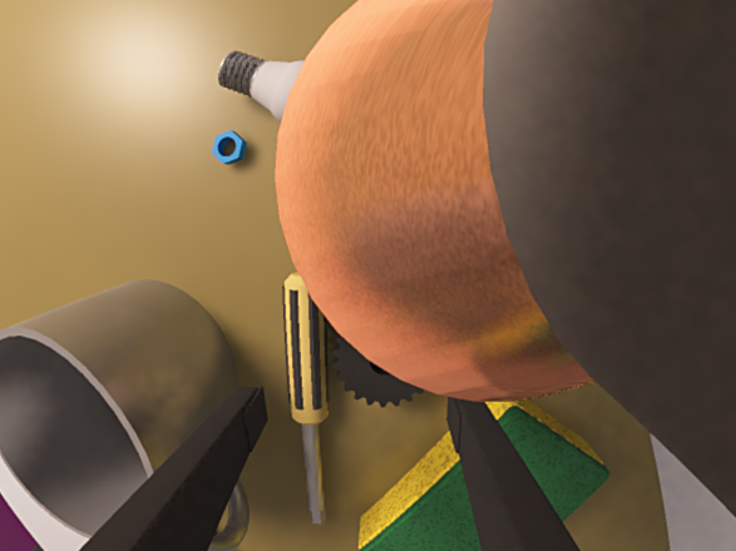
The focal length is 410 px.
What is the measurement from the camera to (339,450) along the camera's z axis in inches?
7.49

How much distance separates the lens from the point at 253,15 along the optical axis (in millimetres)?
154

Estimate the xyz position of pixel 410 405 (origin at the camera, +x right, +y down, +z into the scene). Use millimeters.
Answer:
(20, 61, 184)

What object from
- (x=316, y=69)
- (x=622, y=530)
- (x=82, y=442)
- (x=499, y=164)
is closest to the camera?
(x=499, y=164)

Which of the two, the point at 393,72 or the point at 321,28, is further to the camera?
the point at 321,28

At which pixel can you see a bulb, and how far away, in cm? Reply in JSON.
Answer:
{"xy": [260, 79], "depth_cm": 13.9}

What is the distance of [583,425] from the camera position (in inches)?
7.22

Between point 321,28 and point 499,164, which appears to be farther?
point 321,28

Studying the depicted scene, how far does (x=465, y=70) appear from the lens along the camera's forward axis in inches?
0.82

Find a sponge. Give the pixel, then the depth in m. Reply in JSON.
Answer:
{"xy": [439, 504], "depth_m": 0.158}

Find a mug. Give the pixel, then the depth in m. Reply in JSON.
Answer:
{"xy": [138, 373], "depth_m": 0.115}

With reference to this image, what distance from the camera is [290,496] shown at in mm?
197

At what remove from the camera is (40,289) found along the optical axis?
0.183 m

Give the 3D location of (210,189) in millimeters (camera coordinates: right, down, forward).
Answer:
(-71, -38, 170)

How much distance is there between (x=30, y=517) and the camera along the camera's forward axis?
0.226 metres

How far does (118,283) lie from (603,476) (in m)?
0.255

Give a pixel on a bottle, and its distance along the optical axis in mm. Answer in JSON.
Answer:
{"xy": [586, 193], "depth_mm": 8}

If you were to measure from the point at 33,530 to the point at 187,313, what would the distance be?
32.2 cm

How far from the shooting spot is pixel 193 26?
156 mm

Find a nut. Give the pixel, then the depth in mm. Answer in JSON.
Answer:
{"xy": [221, 143], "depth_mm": 162}

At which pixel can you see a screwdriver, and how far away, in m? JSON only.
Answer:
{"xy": [307, 381], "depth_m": 0.166}

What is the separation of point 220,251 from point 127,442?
0.382 feet

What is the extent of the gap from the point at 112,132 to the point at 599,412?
288 millimetres
